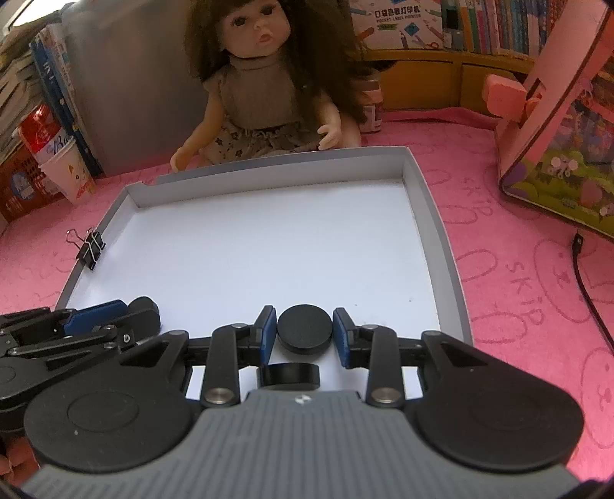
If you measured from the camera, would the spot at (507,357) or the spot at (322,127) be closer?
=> the spot at (507,357)
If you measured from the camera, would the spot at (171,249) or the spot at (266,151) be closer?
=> the spot at (171,249)
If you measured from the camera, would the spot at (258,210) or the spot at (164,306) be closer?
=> the spot at (164,306)
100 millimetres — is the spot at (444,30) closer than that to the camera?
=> nope
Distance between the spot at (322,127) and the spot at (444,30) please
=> 231 millimetres
